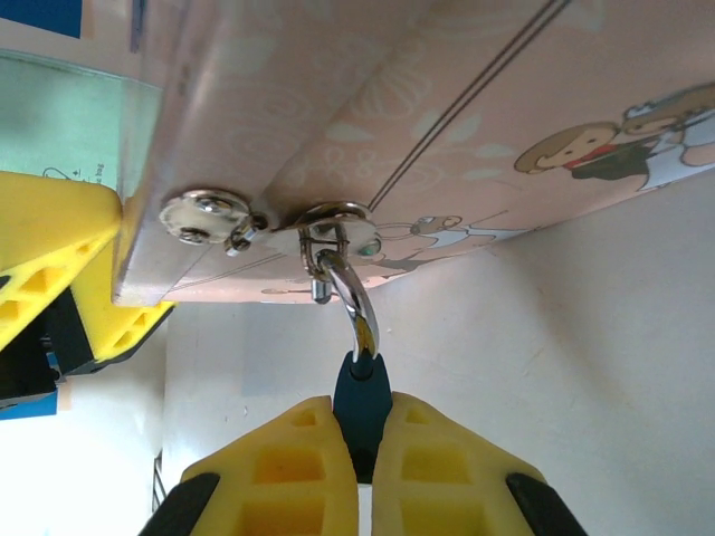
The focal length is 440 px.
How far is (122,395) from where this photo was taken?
24.42 inches

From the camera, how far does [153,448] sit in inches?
25.19

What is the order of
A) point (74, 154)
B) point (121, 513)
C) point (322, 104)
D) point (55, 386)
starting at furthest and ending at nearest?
point (121, 513)
point (74, 154)
point (55, 386)
point (322, 104)

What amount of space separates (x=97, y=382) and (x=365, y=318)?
649 millimetres

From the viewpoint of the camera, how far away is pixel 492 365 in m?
0.114

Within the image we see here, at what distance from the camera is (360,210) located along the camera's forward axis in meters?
0.074

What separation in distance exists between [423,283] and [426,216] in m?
0.058

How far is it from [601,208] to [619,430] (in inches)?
1.77

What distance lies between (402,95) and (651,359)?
0.071 m

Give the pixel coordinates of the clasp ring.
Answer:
[331, 221]

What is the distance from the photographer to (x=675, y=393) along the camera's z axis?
78 millimetres

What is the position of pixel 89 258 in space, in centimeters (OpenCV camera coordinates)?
(-8.2, -0.3, 13.4)

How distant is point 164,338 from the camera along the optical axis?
2.126ft

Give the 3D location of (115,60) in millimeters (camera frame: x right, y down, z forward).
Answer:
(-292, -253, 530)

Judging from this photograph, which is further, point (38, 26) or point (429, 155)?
point (38, 26)

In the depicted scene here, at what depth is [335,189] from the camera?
0.221 ft

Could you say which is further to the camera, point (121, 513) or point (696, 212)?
point (121, 513)

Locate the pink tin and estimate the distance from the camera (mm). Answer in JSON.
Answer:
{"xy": [493, 99], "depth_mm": 49}

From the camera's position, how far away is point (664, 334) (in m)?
0.080
